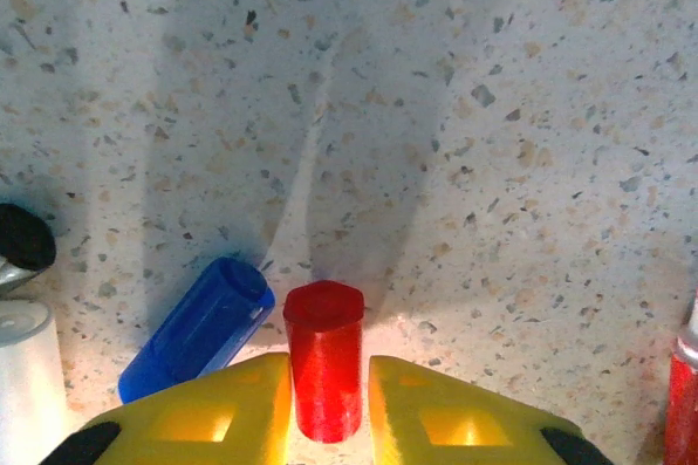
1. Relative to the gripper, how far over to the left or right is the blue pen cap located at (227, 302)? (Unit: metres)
left 0.019 metres
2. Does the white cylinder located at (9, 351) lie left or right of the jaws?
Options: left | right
left
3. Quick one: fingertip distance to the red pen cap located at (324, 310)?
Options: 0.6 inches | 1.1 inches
0.6 inches
